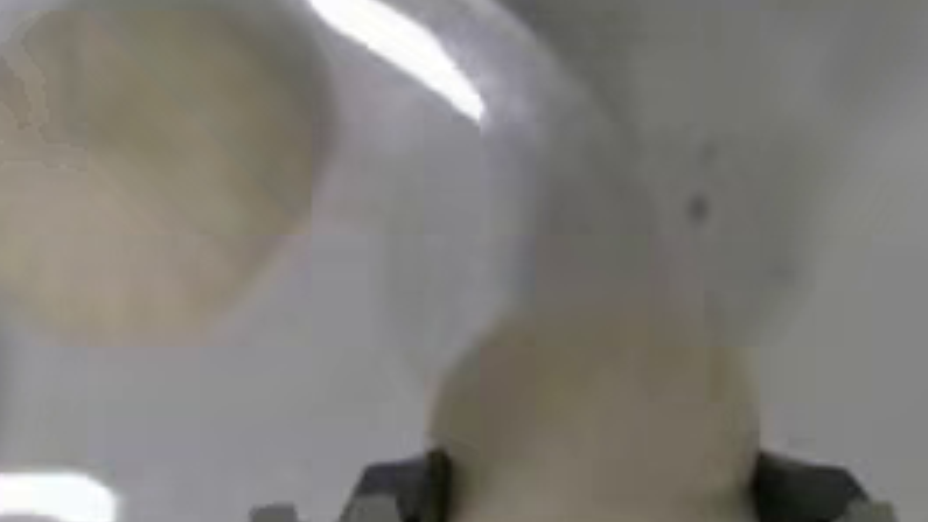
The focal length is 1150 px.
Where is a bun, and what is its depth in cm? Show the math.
Pixel: (604, 408)
Opposite edges: (432, 441), (758, 441)
Span in the image = 758 - 432 = 326 px
Actual span ≈ 6.7 cm
Distance from the camera = focal length × actual span / span in the image = 1150 × 6.7 / 326 = 23.6 cm
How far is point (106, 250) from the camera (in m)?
0.277
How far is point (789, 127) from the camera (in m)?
0.329
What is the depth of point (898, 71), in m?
0.337
